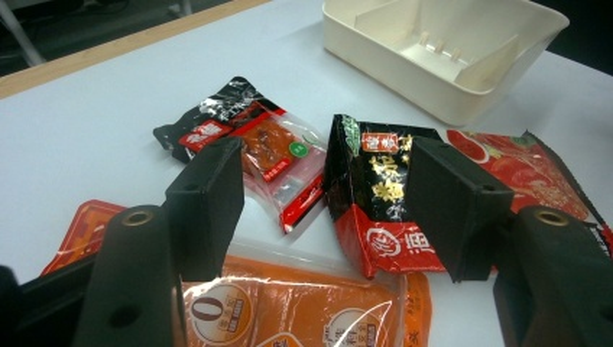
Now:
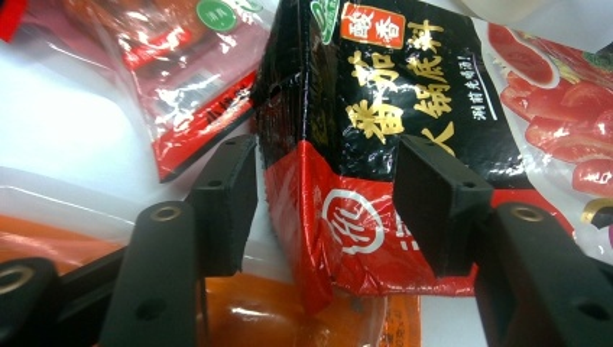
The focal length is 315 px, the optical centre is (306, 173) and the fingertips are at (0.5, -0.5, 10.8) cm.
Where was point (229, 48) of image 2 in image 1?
[305, 165]
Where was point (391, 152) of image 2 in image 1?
[398, 207]
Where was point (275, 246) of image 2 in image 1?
[345, 261]
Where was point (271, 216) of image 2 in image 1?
[341, 245]
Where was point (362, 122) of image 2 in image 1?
[381, 193]
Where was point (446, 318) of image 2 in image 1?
[447, 297]
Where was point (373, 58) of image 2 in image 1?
[382, 159]
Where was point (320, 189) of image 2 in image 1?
[365, 228]
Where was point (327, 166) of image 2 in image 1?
[366, 217]
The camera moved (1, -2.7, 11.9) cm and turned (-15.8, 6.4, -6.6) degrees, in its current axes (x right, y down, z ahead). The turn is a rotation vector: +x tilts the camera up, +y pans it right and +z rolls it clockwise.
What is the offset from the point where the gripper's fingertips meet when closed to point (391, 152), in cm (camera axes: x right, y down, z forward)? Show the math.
In image 1: (398, 207)
Lens distortion: small
Corrected for the turn = (398, 207) rotated by (15.8, -6.4, 6.6) degrees = (362, 128)
Shift in x = 362 - 391 = -29 px
Pixels from centre = 362 - 306 = 56 px
Depth = (focal length · move right - pixels from centre · move ahead) / shift = (315 · 1 - 56 · 11.9) / (-29) = (315 - 666.4) / (-29) = -351.4 / (-29) = 12.1 cm
Right of the camera = (x - centre x) · depth / focal length = (391 - 306) · 12.1 / 315 = 3.3 cm
Down from the camera = (y - centre y) · depth / focal length = (152 - 173) · 12.1 / 315 = -0.8 cm
Offset = (right, down, depth) - fingertips = (3.3, -0.8, 12.1) - (0.5, -0.5, 10.8) = (2.8, -0.3, 1.3) cm
Would the fingertips close on that exact spot? maybe
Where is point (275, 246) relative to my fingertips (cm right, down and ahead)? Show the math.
In image 1: (345, 261)
Lens distortion: small
Corrected for the turn = (345, 261) rotated by (15.8, -6.4, 6.6) degrees = (304, 173)
Shift in y = 173 - 246 = -73 px
Pixels from centre = 173 - 173 = 0 px
Depth = (focal length · move down - pixels from centre · move ahead) / shift = (315 · (-2.7) - 0 · 11.9) / (-73) = (-850.5 - 0) / (-73) = -850.5 / (-73) = 11.7 cm
Right of the camera = (x - centre x) · depth / focal length = (275 - 306) · 11.7 / 315 = -1.2 cm
Down from the camera = (y - centre y) · depth / focal length = (246 - 173) · 11.7 / 315 = 2.7 cm
Offset = (right, down, depth) - fingertips = (-1.2, 2.7, 11.7) - (0.5, -0.5, 10.8) = (-1.7, 3.2, 0.9) cm
Would the fingertips close on that exact spot? no
